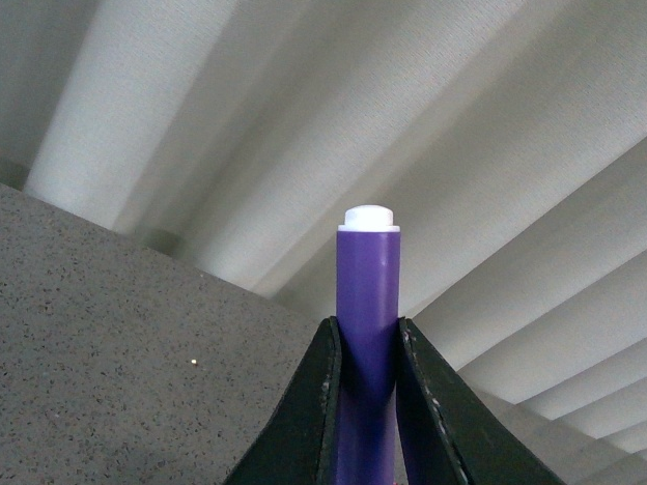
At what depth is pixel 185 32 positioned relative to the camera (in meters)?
0.252

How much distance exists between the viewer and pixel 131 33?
0.256 metres

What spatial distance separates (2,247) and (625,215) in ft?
1.753

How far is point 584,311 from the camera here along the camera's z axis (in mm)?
510

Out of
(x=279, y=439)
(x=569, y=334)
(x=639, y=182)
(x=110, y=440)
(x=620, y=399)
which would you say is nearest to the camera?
(x=279, y=439)

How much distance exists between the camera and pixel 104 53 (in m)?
0.267

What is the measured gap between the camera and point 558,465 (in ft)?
1.939

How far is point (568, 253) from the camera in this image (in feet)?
1.437

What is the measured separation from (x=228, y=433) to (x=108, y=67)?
260 mm

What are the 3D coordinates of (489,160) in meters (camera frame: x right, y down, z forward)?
(0.147, -0.073, 0.366)

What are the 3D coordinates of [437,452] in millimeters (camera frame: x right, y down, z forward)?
(19, 34, 66)

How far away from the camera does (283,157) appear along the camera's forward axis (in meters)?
0.343

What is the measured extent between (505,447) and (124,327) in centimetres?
28.8

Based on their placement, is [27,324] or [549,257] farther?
[549,257]

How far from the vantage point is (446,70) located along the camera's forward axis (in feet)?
0.912

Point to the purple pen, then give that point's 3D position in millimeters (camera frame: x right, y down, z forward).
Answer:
(367,306), at (10, 14, 91)

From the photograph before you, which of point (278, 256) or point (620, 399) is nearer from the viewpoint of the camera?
point (278, 256)

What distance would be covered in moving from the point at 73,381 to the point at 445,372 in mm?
247
